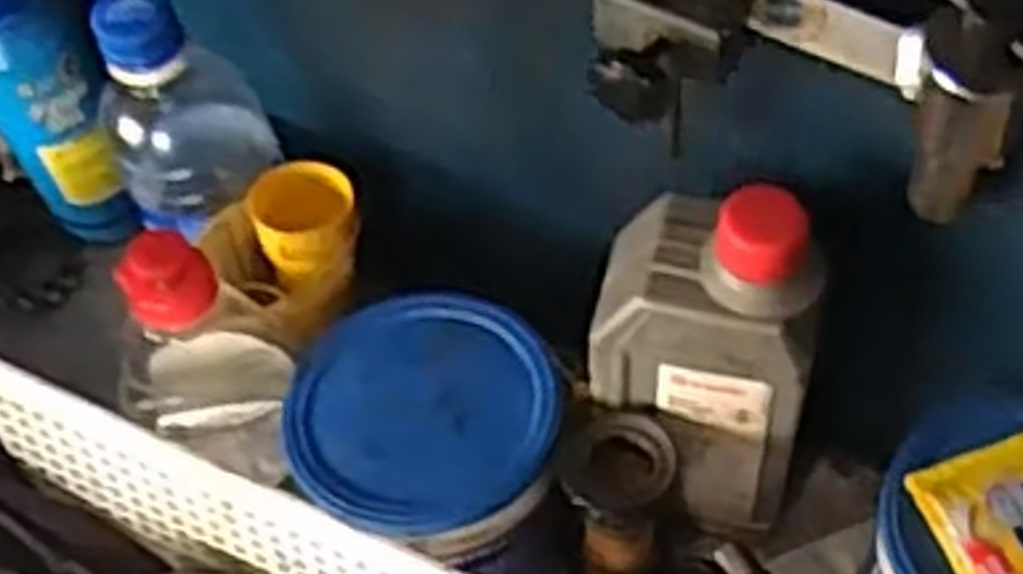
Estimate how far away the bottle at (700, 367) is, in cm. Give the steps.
Endpoints: (768, 182), (699, 523)
Real span ≈ 13.1 cm
Span in pixels = √((768 − 699)² + (523 − 182)²) = 348 px
Focal length ≈ 1520 px
Distance from the camera = focal length × real span ÷ span in pixels = 1520 × 13.1 ÷ 348 = 57.2 cm
